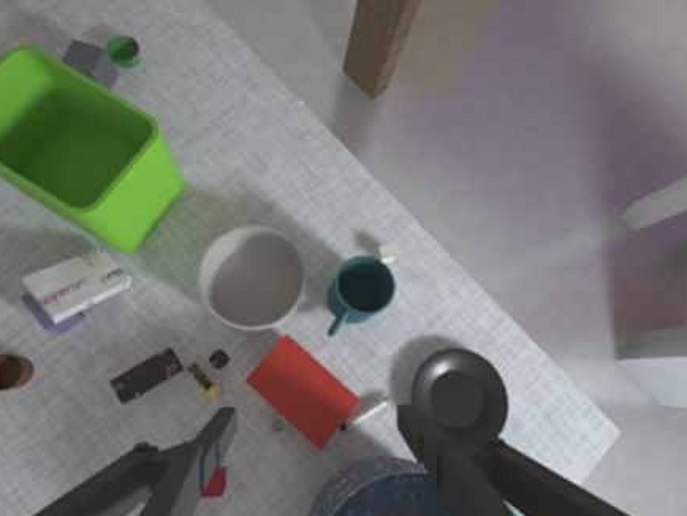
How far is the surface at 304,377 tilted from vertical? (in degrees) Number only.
90
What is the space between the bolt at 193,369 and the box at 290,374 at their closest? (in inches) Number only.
1.2
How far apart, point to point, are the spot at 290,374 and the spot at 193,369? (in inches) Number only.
5.2
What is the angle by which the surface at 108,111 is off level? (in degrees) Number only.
90
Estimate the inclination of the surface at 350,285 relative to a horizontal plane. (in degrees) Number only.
0
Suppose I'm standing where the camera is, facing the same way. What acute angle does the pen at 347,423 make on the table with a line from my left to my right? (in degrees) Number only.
31
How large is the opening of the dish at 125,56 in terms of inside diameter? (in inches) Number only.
1.9
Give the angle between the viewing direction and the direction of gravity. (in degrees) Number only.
21
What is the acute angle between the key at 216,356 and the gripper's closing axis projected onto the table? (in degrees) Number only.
42
